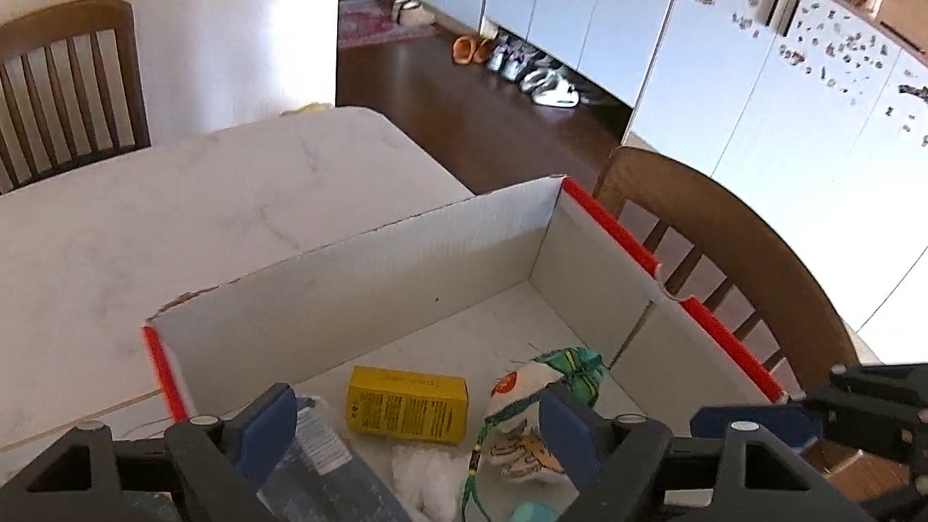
Query: What's the biggest dimension of the yellow box at column 388, row 402? I need it in cm.
Result: 7.0 centimetres
Query: Estimate the camera's range to the cardboard box at column 476, row 286. I need it in cm.
Result: 37.9 centimetres
Query: Do you know how wide the yellow box at column 388, row 402 is? I need it in cm.
Result: 4.0 centimetres
